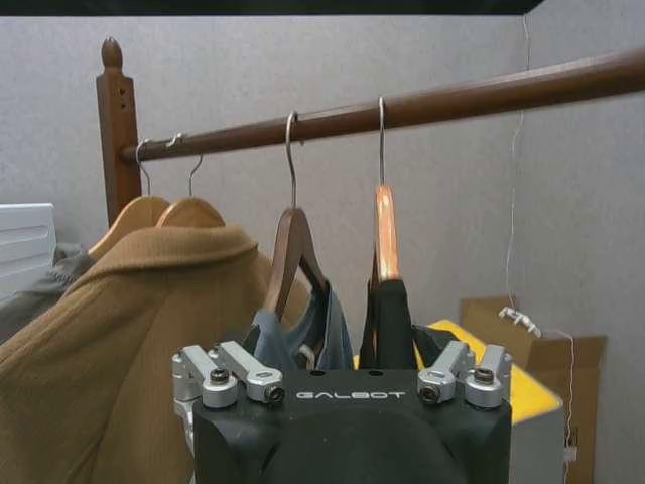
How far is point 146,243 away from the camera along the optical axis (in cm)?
36.2

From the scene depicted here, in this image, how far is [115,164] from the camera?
60.8cm
